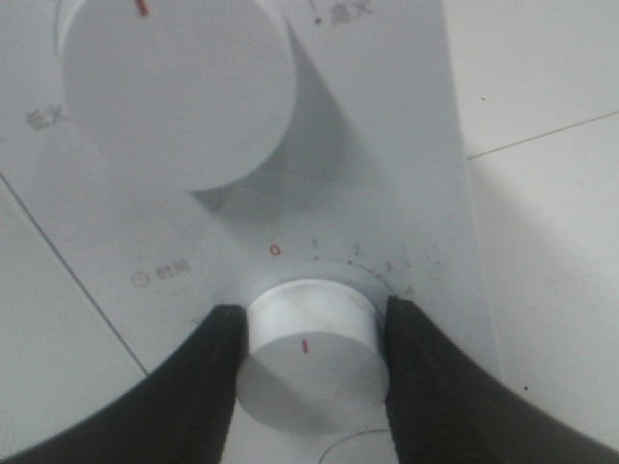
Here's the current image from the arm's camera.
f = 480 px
move needed by the fingertips to reach the round button @ (181, 87), gripper frame
Reply in plain English.
To get to the round button @ (181, 87): 2.1 cm to the left, 6.3 cm up and 2.2 cm back.
